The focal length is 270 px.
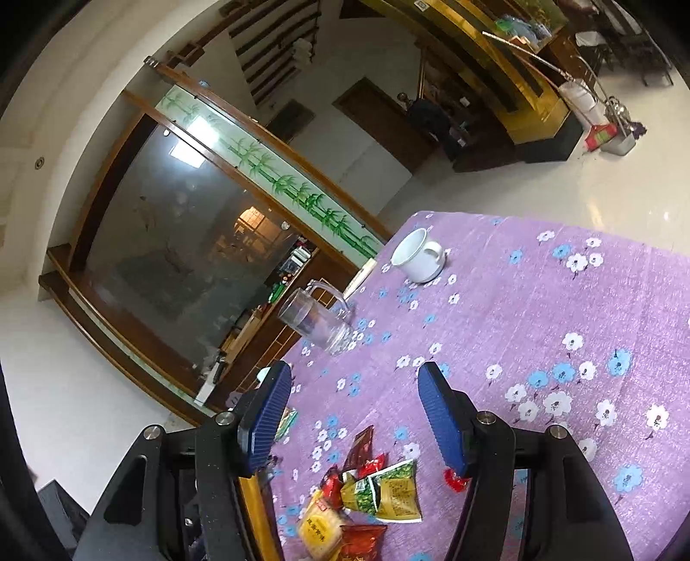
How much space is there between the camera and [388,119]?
4049 mm

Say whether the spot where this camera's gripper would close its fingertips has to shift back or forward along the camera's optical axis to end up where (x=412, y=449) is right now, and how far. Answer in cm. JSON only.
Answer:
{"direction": "forward", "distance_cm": 11.8}

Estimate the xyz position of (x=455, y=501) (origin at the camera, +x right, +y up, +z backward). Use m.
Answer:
(0.089, -0.176, -0.165)

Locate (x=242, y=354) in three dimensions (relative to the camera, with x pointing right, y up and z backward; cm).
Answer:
(-58.6, -30.7, -131.2)

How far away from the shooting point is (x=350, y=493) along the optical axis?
0.22 metres

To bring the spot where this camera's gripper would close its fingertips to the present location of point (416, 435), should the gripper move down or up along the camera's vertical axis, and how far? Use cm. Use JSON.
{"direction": "down", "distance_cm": 11.6}

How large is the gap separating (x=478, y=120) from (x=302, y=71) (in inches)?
135.84

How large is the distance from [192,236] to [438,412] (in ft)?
5.13

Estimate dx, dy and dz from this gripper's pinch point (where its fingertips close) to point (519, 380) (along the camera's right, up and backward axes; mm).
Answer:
(153, -41, -71)

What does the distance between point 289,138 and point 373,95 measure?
1765 mm

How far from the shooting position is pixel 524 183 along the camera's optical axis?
5.121 feet

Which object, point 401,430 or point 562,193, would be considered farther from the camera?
point 562,193

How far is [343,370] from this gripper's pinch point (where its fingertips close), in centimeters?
37.6

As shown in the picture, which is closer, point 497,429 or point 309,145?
point 497,429

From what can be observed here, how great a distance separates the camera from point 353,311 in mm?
624

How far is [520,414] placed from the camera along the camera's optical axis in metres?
0.18

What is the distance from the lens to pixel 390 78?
374.2 cm

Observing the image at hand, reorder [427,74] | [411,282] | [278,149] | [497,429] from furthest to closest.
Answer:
1. [427,74]
2. [278,149]
3. [411,282]
4. [497,429]

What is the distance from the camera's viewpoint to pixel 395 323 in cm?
45.2

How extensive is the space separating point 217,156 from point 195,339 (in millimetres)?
1118

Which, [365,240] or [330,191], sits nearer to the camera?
[330,191]

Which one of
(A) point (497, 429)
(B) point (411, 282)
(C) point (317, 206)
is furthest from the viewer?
(C) point (317, 206)

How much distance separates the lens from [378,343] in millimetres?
456

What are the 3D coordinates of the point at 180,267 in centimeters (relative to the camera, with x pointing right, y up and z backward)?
(-100.4, 17.2, -132.0)

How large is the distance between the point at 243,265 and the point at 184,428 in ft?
4.43

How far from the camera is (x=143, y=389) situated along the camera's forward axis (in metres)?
1.31

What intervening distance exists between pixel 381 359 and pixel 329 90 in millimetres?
5176
